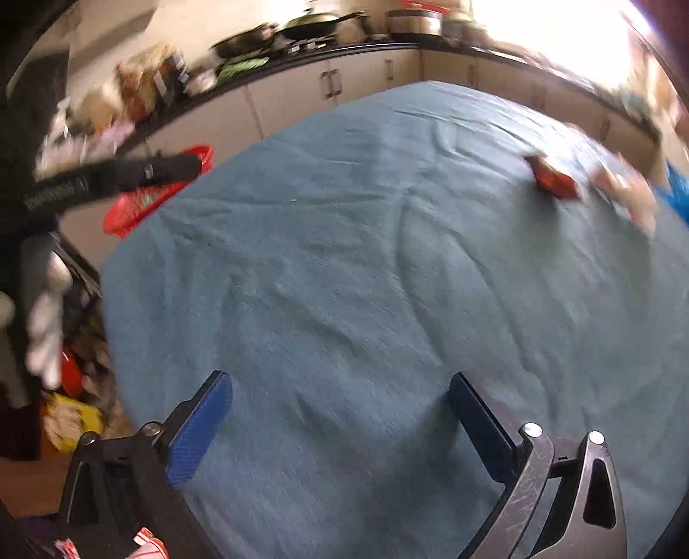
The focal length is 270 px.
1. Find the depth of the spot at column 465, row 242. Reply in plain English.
It's about 15.0 cm away.
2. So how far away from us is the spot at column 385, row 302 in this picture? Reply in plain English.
Roughly 13.5 cm.
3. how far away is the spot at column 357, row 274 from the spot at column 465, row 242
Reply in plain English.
Looks like 7.2 cm.
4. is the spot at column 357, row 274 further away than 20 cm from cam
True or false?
False.
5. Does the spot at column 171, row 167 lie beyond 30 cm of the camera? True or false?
False.
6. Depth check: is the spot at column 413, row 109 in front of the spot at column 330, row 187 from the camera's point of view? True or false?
False.
